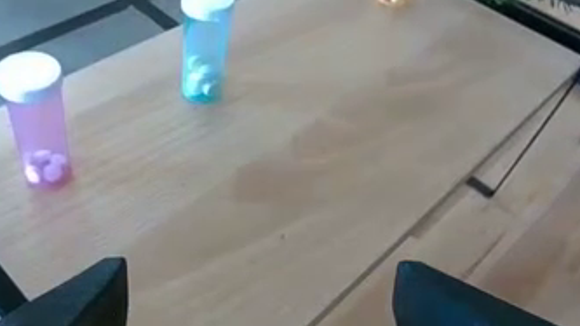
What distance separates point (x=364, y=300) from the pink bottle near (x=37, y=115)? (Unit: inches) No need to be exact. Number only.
11

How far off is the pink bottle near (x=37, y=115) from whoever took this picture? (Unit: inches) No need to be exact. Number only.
9

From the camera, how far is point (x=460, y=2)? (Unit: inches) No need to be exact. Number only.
18

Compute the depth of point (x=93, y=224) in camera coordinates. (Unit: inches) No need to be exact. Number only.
10

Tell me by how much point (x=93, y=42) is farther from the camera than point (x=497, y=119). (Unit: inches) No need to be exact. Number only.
64

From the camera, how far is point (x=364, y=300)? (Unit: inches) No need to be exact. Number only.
17

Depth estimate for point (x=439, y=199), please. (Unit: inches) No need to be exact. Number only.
12

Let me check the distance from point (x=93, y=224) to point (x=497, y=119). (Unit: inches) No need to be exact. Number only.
10

